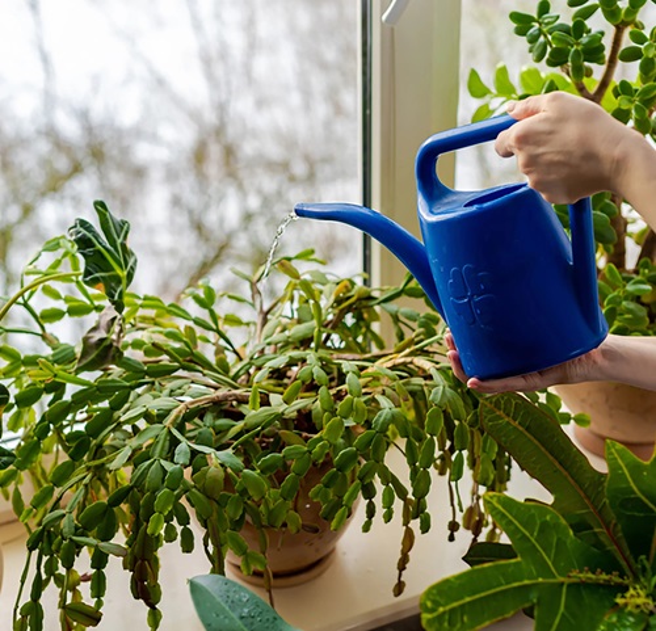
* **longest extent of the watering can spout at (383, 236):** 5.3 inches
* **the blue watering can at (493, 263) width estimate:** 5.3 inches
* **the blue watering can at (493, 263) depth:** 36.0 inches
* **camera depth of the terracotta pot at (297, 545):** 47.1 inches
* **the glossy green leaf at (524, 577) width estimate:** 4.2 inches
